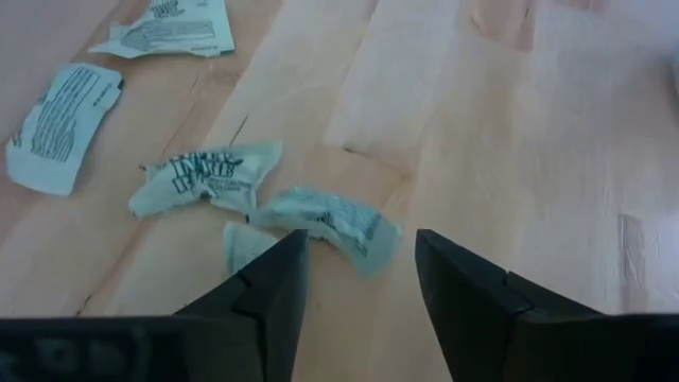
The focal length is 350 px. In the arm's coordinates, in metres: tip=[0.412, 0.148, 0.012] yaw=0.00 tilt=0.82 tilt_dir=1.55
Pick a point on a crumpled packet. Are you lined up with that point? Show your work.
Crumpled packet: pixel (329, 221)
Going straight down, the gripper lands at: (368, 255)
Error right in the image ≈ -0.013 m
Error up in the image ≈ 0.012 m
Image right, in the arm's axes = (cos(yaw), sin(yaw)) = (cos(0.00), sin(0.00)) = (1.000, 0.000)
Image up, in the arm's axes = (-sin(yaw), cos(yaw)) = (0.000, 1.000)
Move = error right · image right + error up · image up = -0.013 · (1.000, 0.000) + 0.012 · (0.000, 1.000) = (-0.013, 0.012) m
Goal = tip + move = (0.412, 0.148) + (-0.013, 0.012) = (0.399, 0.160) m
Length of the move = √((-0.013)² + 0.012²) = 0.018 m
Lined up (within 0.02 m)? 0.018 < 0.02, so yes
